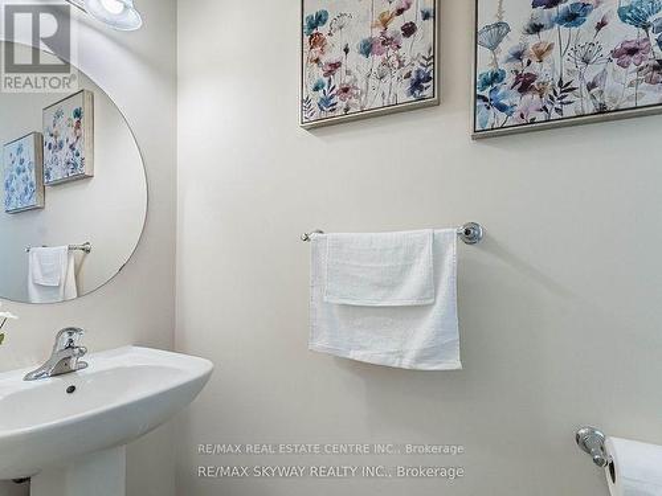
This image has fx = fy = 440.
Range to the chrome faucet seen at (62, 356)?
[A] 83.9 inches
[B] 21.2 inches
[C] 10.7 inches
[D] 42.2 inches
[D]
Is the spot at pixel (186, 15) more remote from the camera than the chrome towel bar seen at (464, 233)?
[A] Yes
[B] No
[A]
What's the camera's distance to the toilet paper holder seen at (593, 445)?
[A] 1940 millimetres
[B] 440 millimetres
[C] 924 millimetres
[C]
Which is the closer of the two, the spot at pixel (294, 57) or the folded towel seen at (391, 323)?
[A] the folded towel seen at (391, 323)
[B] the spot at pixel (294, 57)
[A]
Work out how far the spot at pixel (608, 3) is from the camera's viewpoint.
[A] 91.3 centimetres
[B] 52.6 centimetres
[A]
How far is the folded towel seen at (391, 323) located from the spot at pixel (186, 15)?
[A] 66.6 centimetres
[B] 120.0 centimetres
[B]
